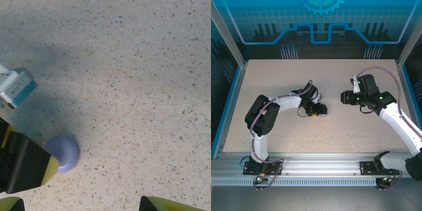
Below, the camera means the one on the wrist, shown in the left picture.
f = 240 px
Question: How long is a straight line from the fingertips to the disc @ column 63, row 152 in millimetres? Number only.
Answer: 217

